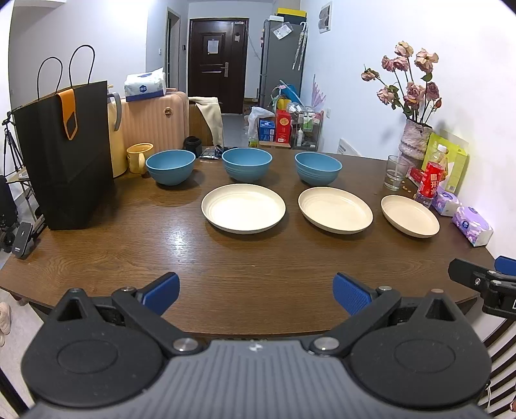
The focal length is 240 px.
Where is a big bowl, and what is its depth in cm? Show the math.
Location: (325, 172)
Edges: (295, 162), (337, 176)
Size in the image = sqrt((337 - 295)^2 + (176 - 162)^2) = 44 px
Real size: about 12.8 cm
Depth = focal length * real size / size in the image = 240 * 12.8 / 44 = 69.8 cm
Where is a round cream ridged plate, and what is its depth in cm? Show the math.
Location: (241, 208)
Edges: (201, 209), (285, 209)
Size in the image = 285 - 201 = 84 px
Real size: about 19.6 cm
Depth = focal length * real size / size in the image = 240 * 19.6 / 84 = 56.0 cm
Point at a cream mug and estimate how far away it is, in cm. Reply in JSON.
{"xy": [138, 153], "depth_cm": 68.7}
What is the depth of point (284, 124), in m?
2.138
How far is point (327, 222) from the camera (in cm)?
56.6
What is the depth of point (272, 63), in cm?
282.8
